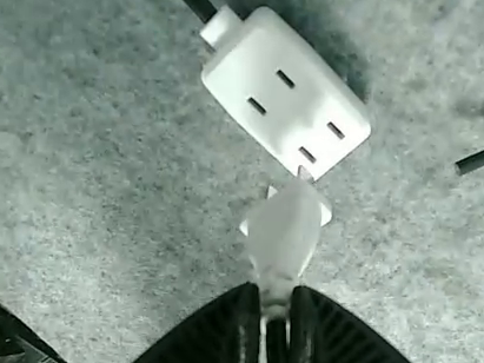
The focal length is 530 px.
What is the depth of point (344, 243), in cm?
20.4
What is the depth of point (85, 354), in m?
0.243
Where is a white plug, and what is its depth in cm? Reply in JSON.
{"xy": [270, 79], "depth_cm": 15.2}
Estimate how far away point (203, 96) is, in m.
0.177
